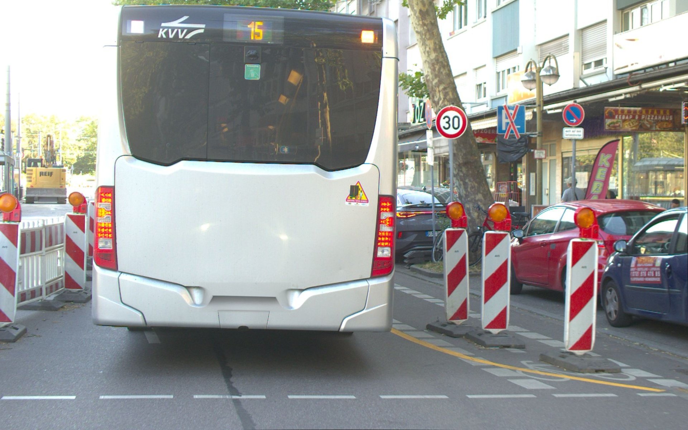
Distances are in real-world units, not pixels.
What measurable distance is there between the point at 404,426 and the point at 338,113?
2739 mm

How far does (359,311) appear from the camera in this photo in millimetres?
9884

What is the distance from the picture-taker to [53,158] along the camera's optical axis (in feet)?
258

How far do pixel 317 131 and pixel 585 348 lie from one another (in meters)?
3.45

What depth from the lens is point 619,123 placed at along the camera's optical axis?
2571 centimetres

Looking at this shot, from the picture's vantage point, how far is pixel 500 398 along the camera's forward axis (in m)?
9.70

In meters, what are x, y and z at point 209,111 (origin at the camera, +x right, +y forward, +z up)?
(-1.05, 9.75, 0.78)

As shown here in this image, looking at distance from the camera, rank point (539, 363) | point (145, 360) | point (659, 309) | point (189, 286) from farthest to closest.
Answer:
point (659, 309), point (539, 363), point (145, 360), point (189, 286)

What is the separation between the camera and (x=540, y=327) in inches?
582

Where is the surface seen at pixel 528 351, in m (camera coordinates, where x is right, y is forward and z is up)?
(1.90, 12.49, -1.43)

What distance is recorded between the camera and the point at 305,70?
386 inches

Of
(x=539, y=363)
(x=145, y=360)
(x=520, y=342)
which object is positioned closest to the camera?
(x=145, y=360)

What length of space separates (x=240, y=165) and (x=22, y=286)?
3897 millimetres

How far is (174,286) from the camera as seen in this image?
9.73 metres

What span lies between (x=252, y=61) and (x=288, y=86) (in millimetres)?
359

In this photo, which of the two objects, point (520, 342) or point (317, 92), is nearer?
point (317, 92)

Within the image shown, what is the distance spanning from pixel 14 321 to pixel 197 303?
3.48 m

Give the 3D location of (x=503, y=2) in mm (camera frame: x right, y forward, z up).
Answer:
(5262, 39923, 6728)

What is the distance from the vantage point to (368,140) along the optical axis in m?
9.86

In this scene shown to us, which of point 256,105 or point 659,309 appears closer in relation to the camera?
point 256,105

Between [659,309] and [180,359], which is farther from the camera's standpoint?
[659,309]

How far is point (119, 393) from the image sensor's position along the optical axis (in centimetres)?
939

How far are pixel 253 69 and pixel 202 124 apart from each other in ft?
1.95
